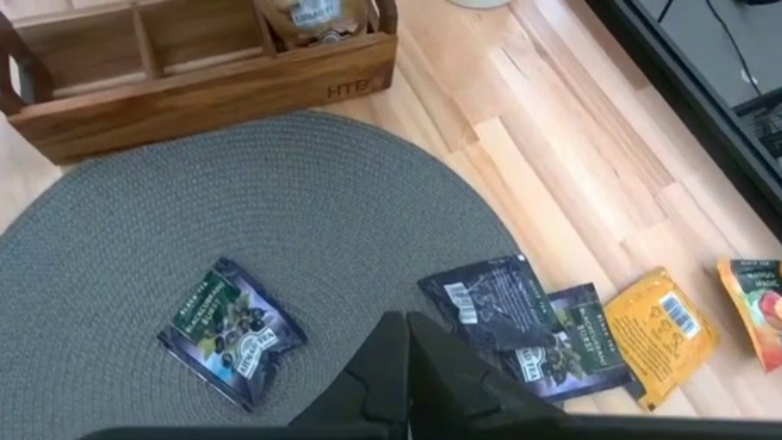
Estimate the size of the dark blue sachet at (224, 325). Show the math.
Actual size ≈ 6.9 cm
Opposite edges: (190, 298), (277, 367)
Size in pixels = √((277 - 190)² + (367 - 298)²) = 111 px
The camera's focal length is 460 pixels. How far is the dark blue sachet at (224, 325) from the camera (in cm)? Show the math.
Depth = focal length × actual size / size in pixels = 460 × 6.9 / 111 = 28.6 cm
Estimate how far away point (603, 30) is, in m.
0.377
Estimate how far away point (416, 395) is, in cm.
8.6
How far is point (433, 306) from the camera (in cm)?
29.0
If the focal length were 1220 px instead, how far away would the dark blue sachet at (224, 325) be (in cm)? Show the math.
Depth = focal length × actual size / size in pixels = 1220 × 6.9 / 111 = 75.8 cm
